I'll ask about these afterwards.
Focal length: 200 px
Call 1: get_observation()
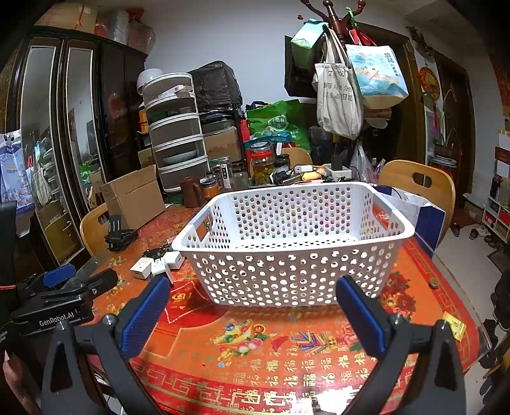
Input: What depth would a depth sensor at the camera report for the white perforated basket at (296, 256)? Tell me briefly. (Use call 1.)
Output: Looks like 20.5 centimeters.
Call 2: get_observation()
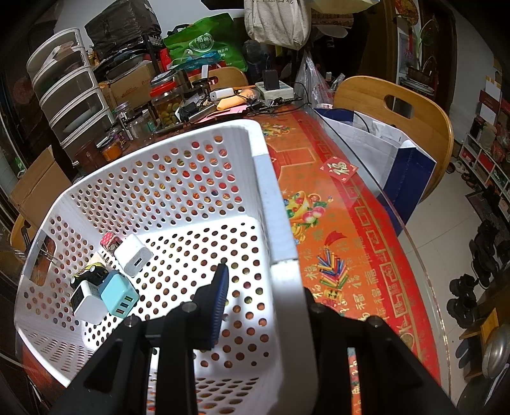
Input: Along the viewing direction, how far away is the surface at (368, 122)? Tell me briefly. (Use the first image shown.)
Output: It's about 82.8 centimeters away.
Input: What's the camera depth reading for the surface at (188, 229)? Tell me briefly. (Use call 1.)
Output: I'd say 28.4 centimeters.
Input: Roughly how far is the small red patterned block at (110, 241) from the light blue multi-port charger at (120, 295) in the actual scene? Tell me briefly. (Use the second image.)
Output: About 9.6 centimeters, straight-line.
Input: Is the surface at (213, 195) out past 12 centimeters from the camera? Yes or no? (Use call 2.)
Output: Yes.
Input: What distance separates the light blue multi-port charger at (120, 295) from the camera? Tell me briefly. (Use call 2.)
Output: It's 17.0 centimeters away.
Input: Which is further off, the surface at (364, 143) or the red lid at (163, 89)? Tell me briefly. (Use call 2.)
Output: The more distant is the red lid at (163, 89).
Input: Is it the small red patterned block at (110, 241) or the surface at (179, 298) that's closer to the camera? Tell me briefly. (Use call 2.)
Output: Closer: the surface at (179, 298)
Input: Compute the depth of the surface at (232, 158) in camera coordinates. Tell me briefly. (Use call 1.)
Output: Approximately 120.0 centimeters.
